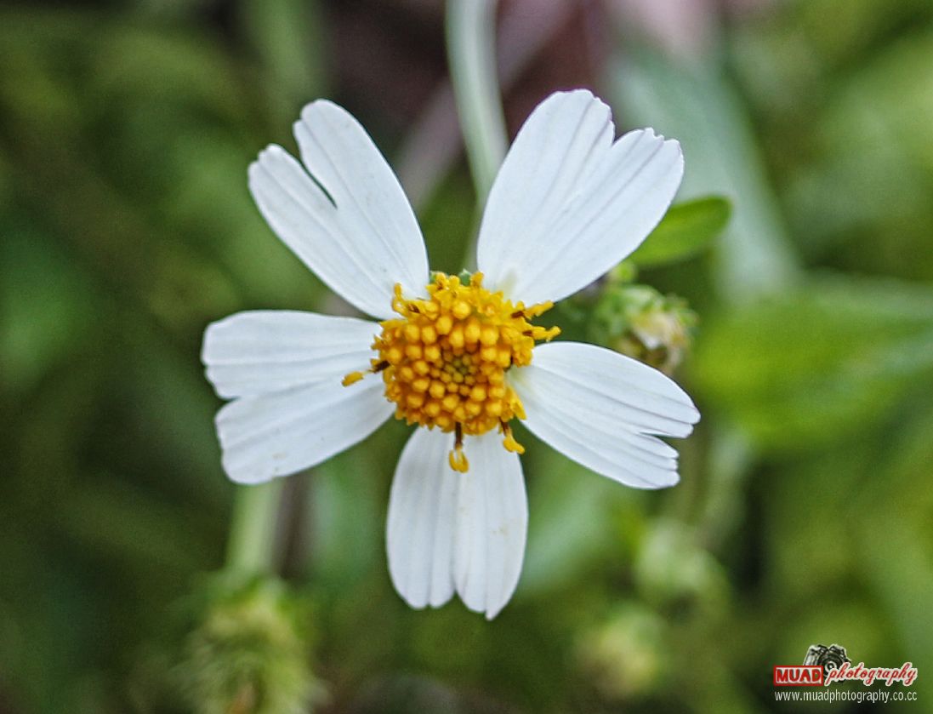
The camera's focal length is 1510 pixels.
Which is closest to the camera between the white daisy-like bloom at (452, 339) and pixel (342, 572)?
It's the white daisy-like bloom at (452, 339).

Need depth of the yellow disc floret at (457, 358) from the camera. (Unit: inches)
Depth: 3.6 inches.

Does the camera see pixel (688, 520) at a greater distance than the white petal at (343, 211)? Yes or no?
yes

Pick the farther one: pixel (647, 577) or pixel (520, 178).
Pixel (647, 577) is deeper.

